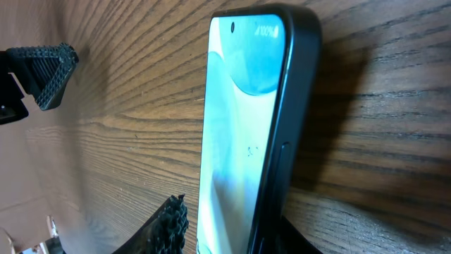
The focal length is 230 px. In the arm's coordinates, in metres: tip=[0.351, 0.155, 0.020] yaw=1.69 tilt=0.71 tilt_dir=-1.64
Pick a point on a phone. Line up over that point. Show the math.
Phone: at (265, 37)
Where the gripper would land: (223, 209)
Offset right in the image ≈ 0.016 m
Offset up in the image ≈ 0.066 m
Image right, in the arm's axes = (cos(yaw), sin(yaw)) = (cos(1.69), sin(1.69)) = (-0.119, 0.993)
Image up, in the arm's axes = (-sin(yaw), cos(yaw)) = (-0.993, -0.119)
Move = offset right · image right + offset up · image up = 0.016 · (-0.119, 0.993) + 0.066 · (-0.993, -0.119) = (-0.067, 0.008) m
New position = tip + move = (0.351, 0.155) + (-0.067, 0.008) = (0.284, 0.163) m
Length of the move = √((-0.067)² + 0.008²) = 0.067 m
Lined up before moving (within 0.02 m)? 0.067 ≥ 0.02, so no
